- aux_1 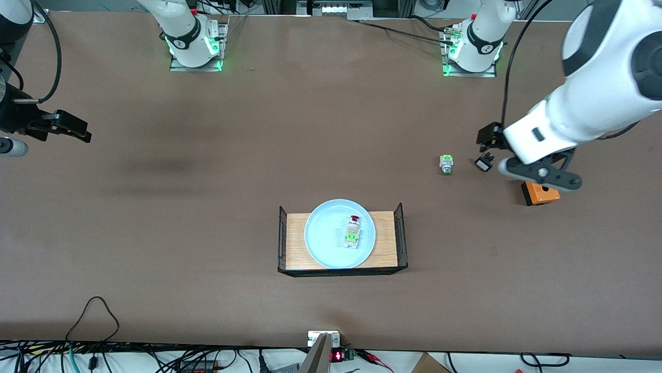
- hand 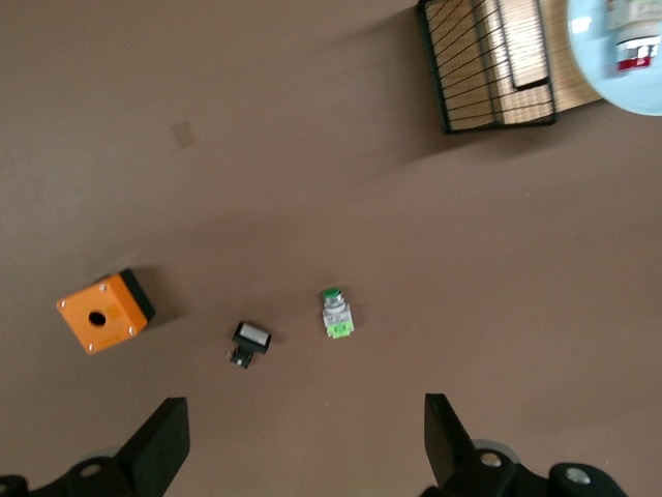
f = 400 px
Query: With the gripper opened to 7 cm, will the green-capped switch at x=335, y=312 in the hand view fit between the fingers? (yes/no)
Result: Yes.
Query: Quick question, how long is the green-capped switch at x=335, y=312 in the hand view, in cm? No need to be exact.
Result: 7 cm.
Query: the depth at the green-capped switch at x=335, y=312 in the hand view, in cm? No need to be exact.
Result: 55 cm.
